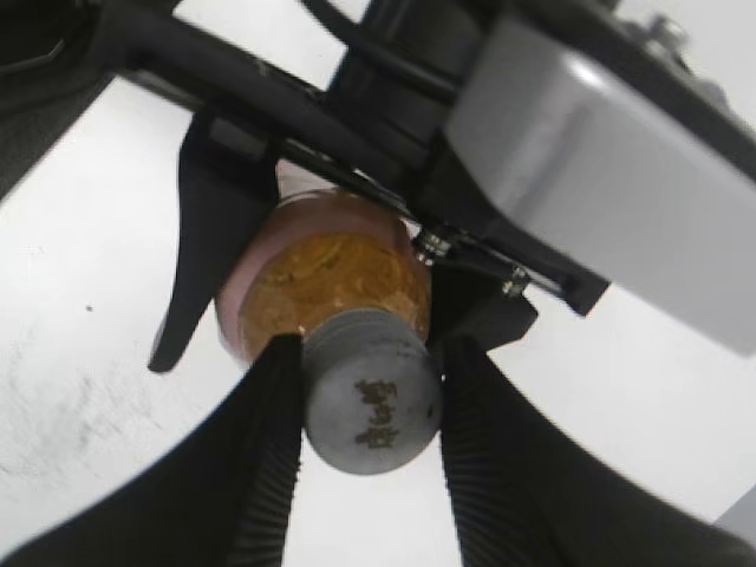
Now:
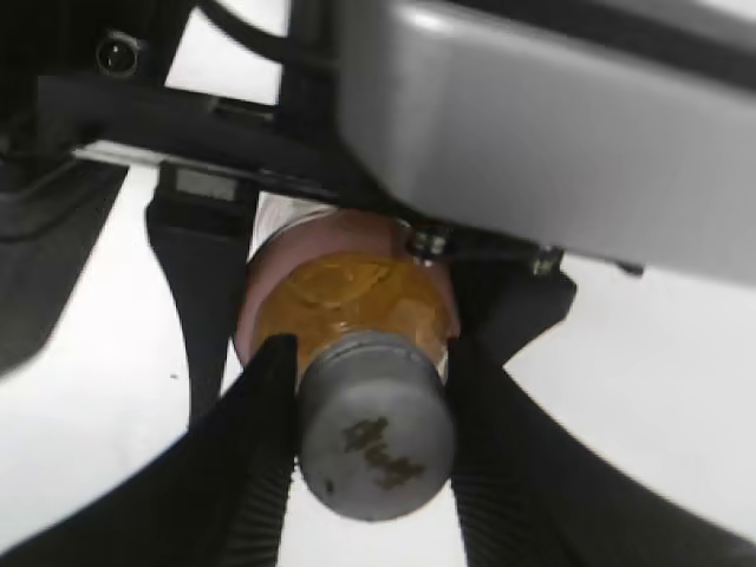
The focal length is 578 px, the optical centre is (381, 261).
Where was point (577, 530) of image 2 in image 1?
on the gripper
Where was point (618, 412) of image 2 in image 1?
hidden
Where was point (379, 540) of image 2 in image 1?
hidden
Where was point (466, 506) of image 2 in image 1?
on the gripper
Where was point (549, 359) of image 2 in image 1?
hidden
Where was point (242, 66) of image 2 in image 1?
[239, 27]
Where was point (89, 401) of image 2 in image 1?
out of view
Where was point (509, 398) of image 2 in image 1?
on the gripper
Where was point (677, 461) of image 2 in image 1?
hidden
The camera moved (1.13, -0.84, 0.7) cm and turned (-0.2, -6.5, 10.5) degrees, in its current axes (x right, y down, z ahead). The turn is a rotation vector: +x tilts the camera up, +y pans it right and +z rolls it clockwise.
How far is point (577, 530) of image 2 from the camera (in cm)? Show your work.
Match in image 1: it moves with the camera, so can't triangulate
Depth: about 6.0 cm
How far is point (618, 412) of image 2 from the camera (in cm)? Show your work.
Match in image 1: hidden, so can't triangulate
Depth: about 37.8 cm
